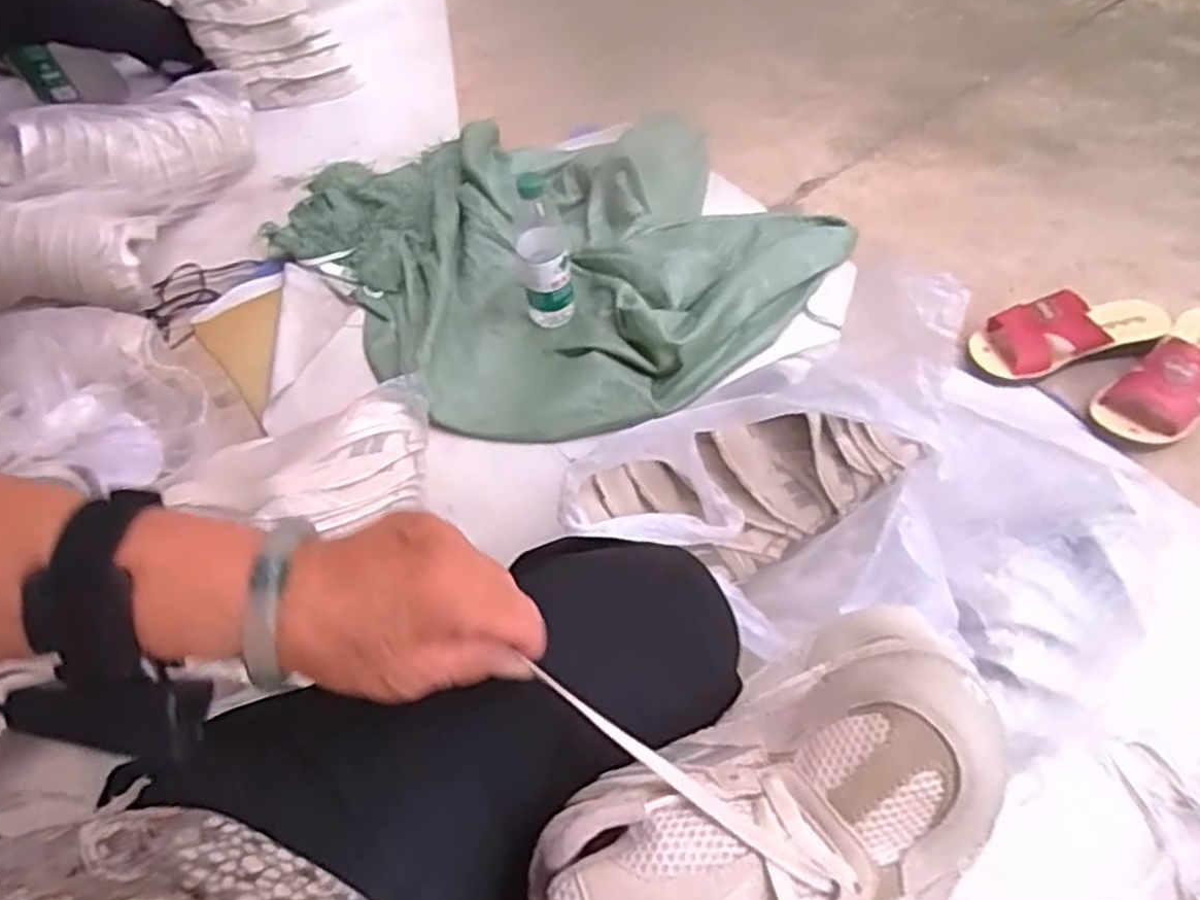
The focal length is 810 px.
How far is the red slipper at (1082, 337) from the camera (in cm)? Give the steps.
Edges: (976, 368), (1161, 307)
Actual span across the line of sight ≈ 22.7 cm
Apparent span = √((1161 − 976)² + (368 − 307)²) = 195 px
Depth = focal length × actual span ÷ apparent span = 810 × 22.7 ÷ 195 = 94.3 cm
